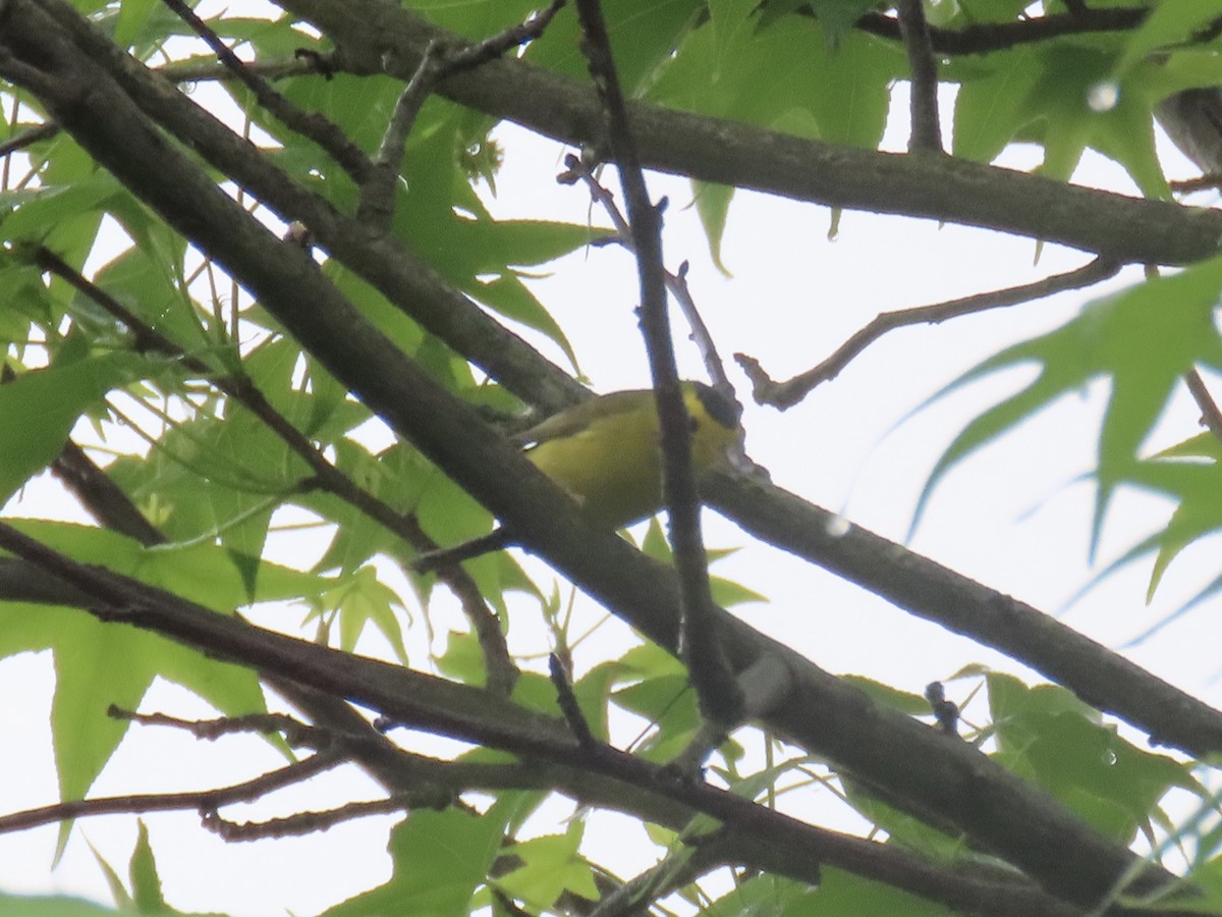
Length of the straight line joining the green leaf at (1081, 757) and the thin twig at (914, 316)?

0.184 m

